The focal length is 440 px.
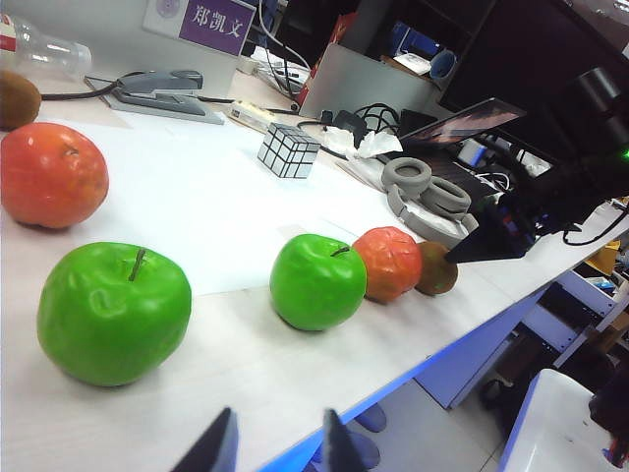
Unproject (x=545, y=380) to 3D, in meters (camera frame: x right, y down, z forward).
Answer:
(0.242, 0.155, 0.486)

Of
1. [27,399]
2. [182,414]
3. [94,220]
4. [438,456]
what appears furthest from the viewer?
[438,456]

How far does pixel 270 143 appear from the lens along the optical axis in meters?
0.64

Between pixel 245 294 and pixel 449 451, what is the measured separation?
1.24 m

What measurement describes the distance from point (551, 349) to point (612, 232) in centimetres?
52.7

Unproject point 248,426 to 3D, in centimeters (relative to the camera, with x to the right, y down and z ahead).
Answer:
(-4.6, 11.7, 27.6)

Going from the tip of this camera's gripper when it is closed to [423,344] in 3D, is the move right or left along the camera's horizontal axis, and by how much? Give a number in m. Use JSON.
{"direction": "right", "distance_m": 0.107}

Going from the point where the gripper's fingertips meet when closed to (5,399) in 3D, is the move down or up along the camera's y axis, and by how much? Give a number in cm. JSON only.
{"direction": "down", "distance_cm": 4.5}

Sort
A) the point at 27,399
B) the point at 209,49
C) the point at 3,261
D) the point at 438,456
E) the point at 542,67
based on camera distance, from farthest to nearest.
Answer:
the point at 438,456, the point at 542,67, the point at 209,49, the point at 3,261, the point at 27,399

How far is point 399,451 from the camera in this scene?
4.205 feet

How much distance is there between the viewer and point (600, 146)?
41.8 cm

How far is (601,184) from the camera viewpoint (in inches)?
16.57

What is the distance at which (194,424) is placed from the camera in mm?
262

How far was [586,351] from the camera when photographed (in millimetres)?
1345

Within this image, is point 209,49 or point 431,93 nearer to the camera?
point 209,49

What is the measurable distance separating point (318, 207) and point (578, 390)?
1.221ft

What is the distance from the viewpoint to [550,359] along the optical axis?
1365mm

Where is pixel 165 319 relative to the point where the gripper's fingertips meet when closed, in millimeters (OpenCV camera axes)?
(-76, 6, 146)

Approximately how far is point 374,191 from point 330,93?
35.9cm

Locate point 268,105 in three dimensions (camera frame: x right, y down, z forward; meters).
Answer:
(-0.115, -0.279, 0.946)

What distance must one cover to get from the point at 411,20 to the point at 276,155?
81.7 centimetres

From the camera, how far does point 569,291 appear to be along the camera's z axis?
4.203ft

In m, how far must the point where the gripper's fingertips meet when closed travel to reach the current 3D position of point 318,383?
0.25

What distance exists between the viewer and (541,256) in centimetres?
88.4

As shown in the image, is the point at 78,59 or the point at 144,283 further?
the point at 78,59

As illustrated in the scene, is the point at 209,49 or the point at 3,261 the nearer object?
the point at 3,261

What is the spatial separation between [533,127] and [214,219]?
3.995ft
